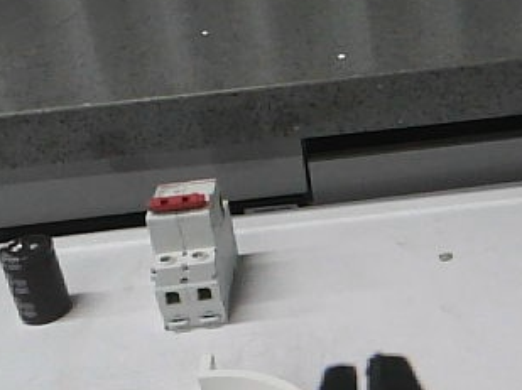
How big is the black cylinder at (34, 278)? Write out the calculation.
True span ≈ 5.2 cm
Edges: (21, 236), (49, 321)
Apparent span = sqrt((49 - 21)^2 + (321 - 236)^2) = 89 px
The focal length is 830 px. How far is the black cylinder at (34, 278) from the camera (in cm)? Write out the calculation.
Depth = focal length * true span / apparent span = 830 * 5.2 / 89 = 48.5 cm
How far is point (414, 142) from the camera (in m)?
0.59
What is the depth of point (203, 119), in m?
0.55
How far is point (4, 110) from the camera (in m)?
0.55
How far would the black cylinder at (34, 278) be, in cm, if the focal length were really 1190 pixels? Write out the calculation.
Depth = focal length * true span / apparent span = 1190 * 5.2 / 89 = 69.5 cm
